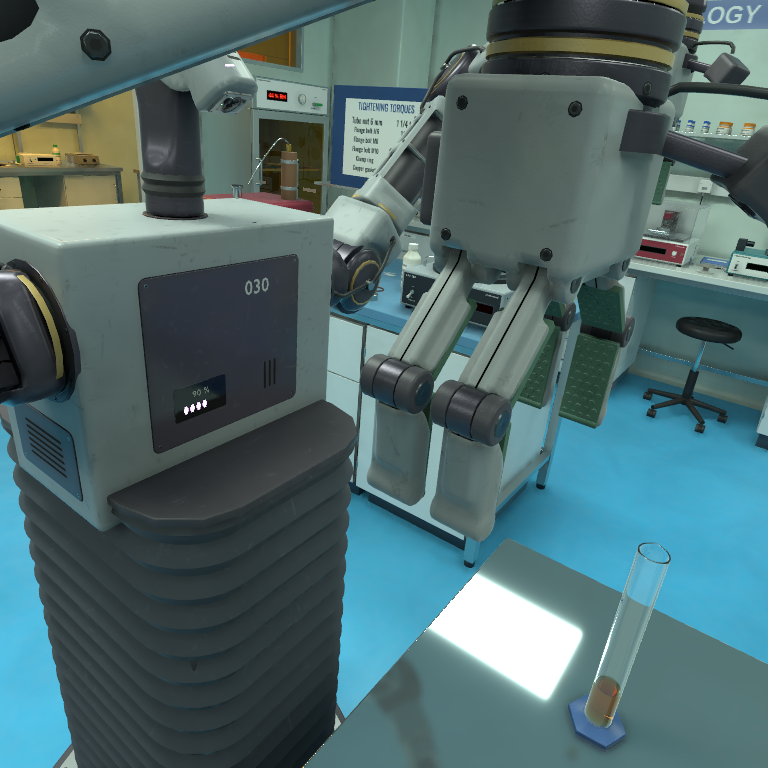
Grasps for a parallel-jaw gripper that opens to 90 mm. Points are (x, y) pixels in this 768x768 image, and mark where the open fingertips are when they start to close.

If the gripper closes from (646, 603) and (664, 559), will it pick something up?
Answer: Yes

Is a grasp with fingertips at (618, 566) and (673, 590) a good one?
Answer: Yes

